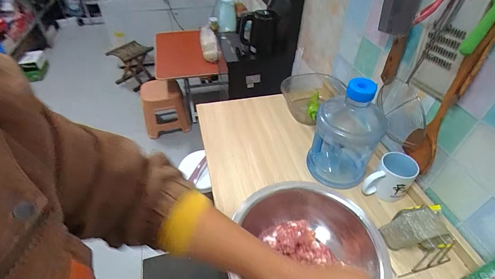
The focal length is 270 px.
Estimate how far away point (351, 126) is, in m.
0.591
